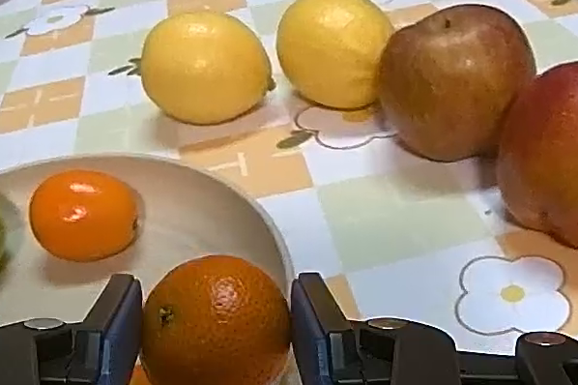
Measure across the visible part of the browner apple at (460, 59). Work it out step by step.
Real size ≈ 6.6 cm
Opposite edges: (412, 152), (488, 6)
Size in pixels = sqrt((488 - 412)^2 + (152 - 6)^2) = 165 px
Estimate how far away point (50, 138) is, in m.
0.39
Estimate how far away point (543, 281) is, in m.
0.22
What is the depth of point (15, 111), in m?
0.42
